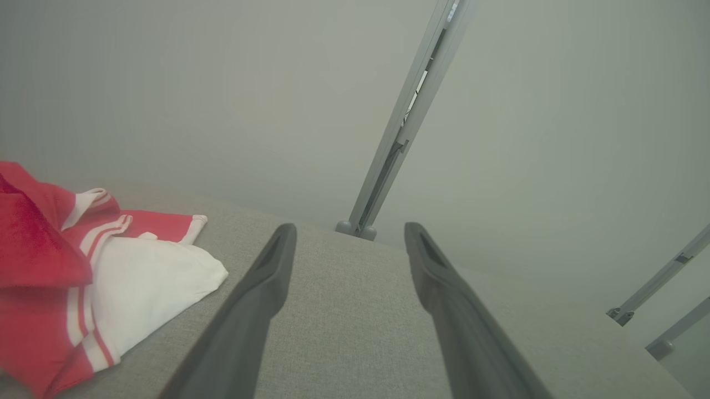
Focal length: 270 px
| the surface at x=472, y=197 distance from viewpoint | 73.4 cm |
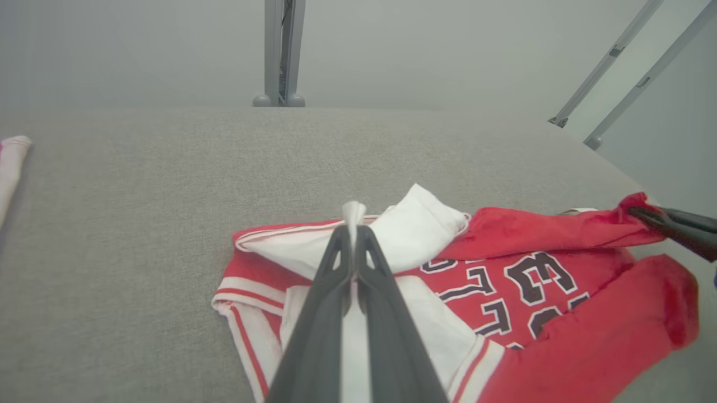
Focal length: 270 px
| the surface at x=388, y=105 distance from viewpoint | 73.9 cm |
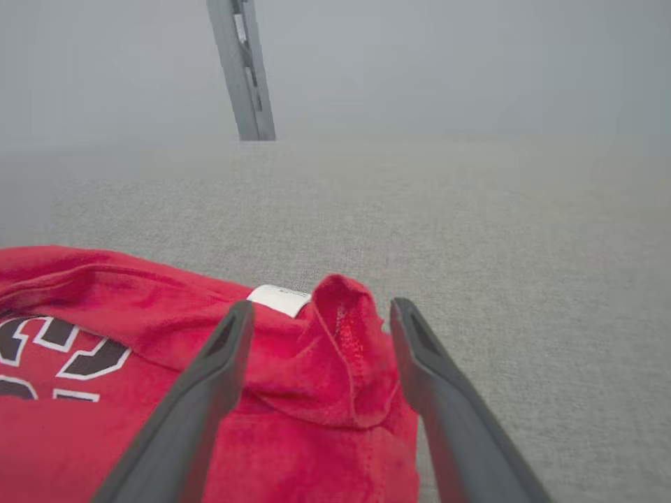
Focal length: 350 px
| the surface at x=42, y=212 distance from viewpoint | 27.8 cm |
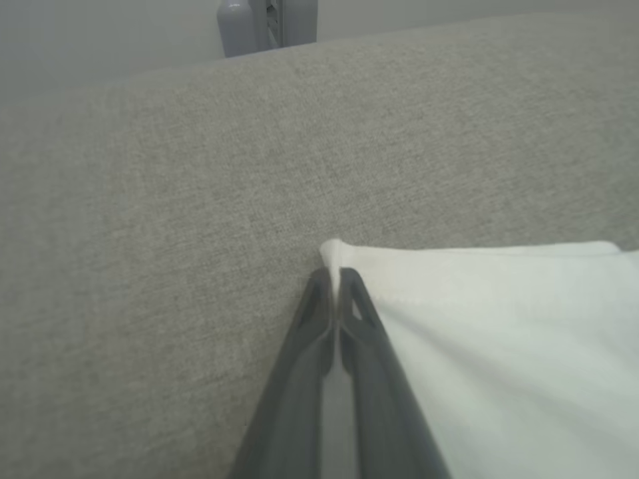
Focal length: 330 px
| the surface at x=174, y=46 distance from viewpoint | 39.4 cm |
